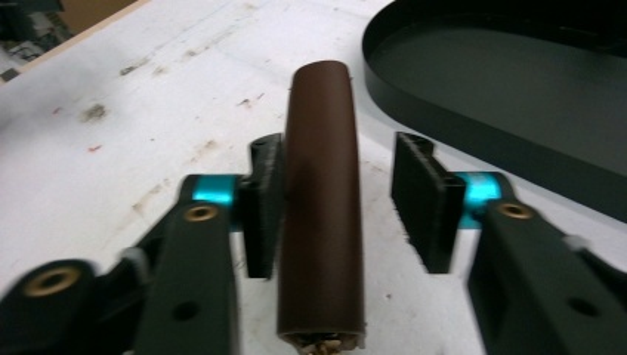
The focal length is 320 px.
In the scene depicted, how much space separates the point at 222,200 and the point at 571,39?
296 millimetres

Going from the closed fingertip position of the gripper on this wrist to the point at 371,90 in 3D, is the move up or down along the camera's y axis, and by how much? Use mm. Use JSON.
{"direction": "up", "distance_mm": 70}

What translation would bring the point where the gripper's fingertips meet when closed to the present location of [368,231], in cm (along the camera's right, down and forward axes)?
(2.3, 2.4, 7.1)

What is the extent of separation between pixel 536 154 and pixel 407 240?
8.0 cm

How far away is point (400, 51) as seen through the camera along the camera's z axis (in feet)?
0.909

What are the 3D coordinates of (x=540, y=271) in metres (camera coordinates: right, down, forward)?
(0.041, 0.017, 0.058)

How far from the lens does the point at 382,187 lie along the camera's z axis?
199 millimetres

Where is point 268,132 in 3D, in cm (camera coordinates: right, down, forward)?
(-3.4, -3.4, 24.7)

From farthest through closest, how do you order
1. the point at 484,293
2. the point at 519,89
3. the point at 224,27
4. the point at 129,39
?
the point at 129,39 > the point at 224,27 > the point at 519,89 > the point at 484,293

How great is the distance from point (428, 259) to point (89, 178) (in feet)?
0.881

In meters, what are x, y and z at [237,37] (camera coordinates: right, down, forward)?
(-0.082, -0.150, 0.346)

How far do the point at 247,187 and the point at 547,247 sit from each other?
6.7 centimetres

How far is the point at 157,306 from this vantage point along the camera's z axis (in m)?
0.050

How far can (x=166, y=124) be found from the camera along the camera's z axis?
0.277 meters

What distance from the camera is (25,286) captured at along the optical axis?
5.5 centimetres

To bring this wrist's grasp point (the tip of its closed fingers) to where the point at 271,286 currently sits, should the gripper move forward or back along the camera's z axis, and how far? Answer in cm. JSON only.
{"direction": "forward", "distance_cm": 6.2}

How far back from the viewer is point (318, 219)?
0.111 metres

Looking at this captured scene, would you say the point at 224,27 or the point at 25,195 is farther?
the point at 224,27

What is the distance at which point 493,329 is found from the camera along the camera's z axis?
68 mm

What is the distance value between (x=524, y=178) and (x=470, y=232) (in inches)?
1.91

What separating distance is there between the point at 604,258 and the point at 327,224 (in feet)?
0.467

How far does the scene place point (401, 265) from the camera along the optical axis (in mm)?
168

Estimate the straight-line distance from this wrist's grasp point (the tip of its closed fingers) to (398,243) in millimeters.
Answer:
80

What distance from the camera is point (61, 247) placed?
21.7 cm

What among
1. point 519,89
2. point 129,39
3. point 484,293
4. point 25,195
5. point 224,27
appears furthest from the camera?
point 129,39

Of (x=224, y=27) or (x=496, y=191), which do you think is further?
(x=224, y=27)

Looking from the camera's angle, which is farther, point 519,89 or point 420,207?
point 519,89
